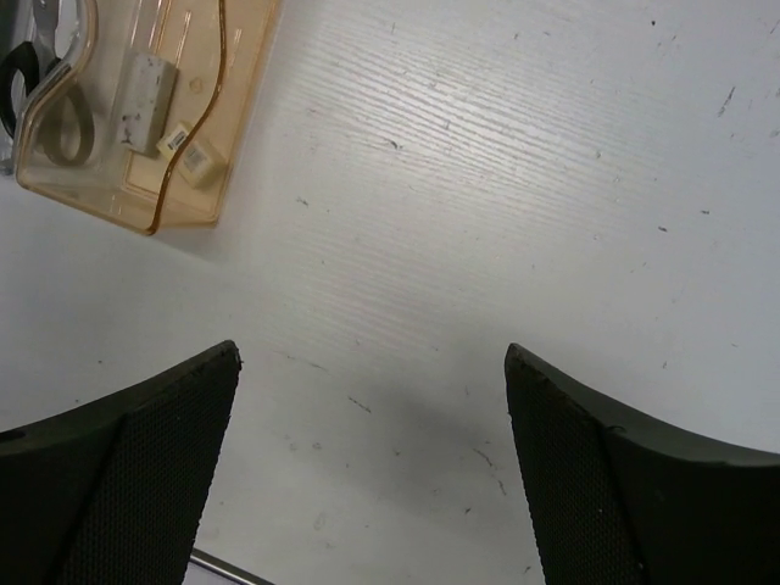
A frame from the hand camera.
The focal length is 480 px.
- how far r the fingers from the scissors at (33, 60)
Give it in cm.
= 27.5
